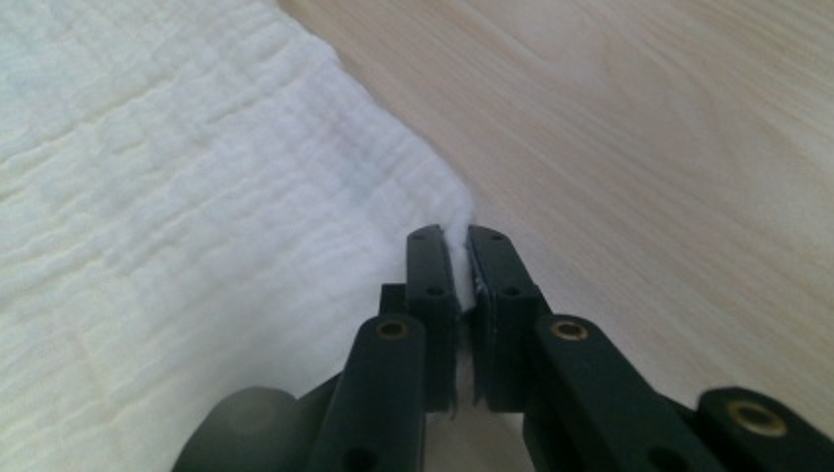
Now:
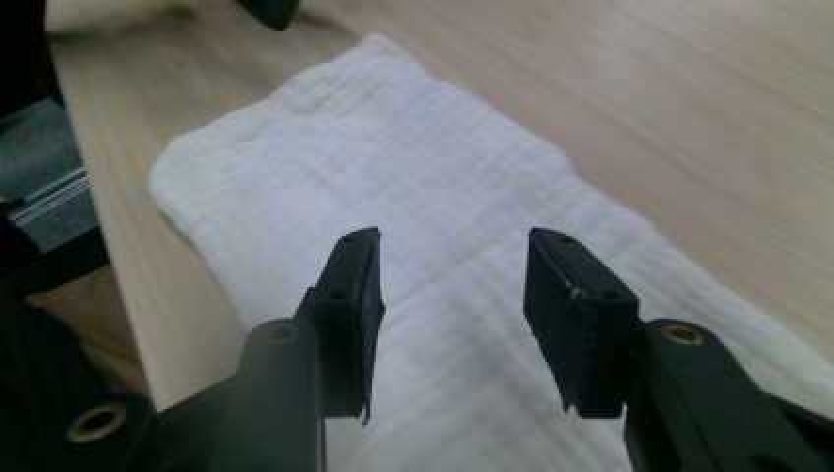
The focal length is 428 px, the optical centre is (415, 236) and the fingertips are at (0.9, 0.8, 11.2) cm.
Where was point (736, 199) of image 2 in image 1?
[572, 91]
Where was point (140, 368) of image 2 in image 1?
out of view
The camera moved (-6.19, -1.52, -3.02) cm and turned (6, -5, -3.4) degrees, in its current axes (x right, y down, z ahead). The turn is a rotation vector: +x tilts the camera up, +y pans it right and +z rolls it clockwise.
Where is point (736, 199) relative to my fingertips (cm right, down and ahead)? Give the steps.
Match in image 1: (572, 91)
Lens distortion: small
With the camera's turn undone = (572, 91) rotated by (-6, 5, 3.4) degrees = (618, 146)
Shift in x = 618 − 736 = -118 px
Pixels from centre = 618 − 415 = 203 px
Depth = (focal length × move right − pixels from centre × move ahead) ÷ shift = (428 × (-6.19) − 203 × (-3.02)) ÷ (-118) = (-2649.32 − (-613.06)) ÷ (-118) = -2036.26 ÷ (-118) = 17.3 cm
Right of the camera = (x − centre x) × depth ÷ focal length = (736 − 415) × 17.3 ÷ 428 = 13.0 cm
Down from the camera = (y − centre y) × depth ÷ focal length = (199 − 236) × 17.3 ÷ 428 = -1.5 cm
Offset = (right, down, depth) − fingertips = (13.0, -1.5, 17.3) − (0.9, 0.8, 11.2) = (12.1, -2.3, 6.1) cm
Between the fingers? no
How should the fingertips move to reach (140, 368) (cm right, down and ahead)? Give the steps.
Match in image 1: out of view, so can't triangulate
Estimated depth ≈ 23.8 cm
Right of the camera = (x − centre x) × depth ÷ focal length = (140 − 415) × 23.8 ÷ 428 = -15.3 cm
Down from the camera = (y − centre y) × depth ÷ focal length = (368 − 236) × 23.8 ÷ 428 = 7.3 cm
Offset = (right, down, depth) − fingertips = (-15.3, 7.3, 23.8) − (0.9, 0.8, 11.2) = (-16.2, 6.5, 12.6) cm
Between the fingers? no
